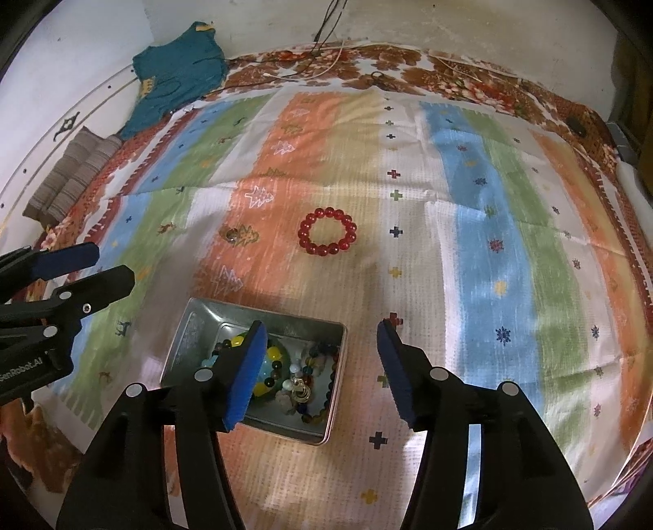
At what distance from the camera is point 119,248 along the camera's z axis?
0.323 metres

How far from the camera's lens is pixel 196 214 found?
0.335m

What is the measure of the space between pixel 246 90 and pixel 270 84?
7.5cm

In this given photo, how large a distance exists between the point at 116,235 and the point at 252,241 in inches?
11.64

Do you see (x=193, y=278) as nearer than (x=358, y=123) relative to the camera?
Yes

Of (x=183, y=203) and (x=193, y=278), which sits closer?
(x=193, y=278)

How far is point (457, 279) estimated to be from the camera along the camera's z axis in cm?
25.9

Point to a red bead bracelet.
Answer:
(327, 237)

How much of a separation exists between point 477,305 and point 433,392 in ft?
0.722

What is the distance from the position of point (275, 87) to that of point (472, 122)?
0.541 metres

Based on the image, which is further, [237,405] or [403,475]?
[403,475]

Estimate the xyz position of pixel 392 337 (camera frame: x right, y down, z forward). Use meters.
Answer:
(0.028, 0.030, 0.099)

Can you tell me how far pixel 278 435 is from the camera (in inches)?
5.40

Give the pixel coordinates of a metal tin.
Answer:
(196, 322)

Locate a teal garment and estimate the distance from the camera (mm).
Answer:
(175, 82), 594 mm

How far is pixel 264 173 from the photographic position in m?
0.378

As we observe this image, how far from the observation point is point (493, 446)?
0.045 m

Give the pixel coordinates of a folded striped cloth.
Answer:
(69, 175)

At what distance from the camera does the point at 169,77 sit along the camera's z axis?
0.594 meters

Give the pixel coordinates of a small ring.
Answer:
(230,235)

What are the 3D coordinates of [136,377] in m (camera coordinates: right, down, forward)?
(-0.216, 0.127, 0.204)

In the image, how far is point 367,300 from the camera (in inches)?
10.14
